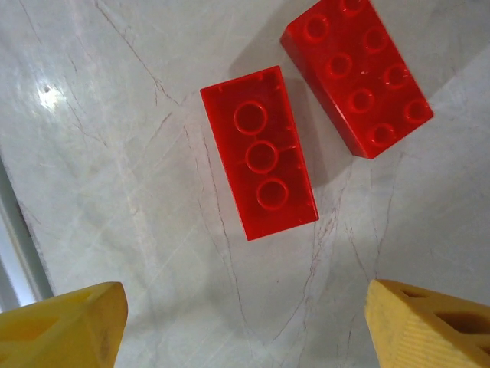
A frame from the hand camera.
If a grasp were aimed at the exact centre of this view, on which side of the gripper would the opaque red eight-stud brick located at 356,73 be, left or right? right
If the robot pushed the translucent red three-stud brick located at 260,153 sideways toward the opaque red eight-stud brick located at 356,73, would it push to the right or left, as seen by the camera? right
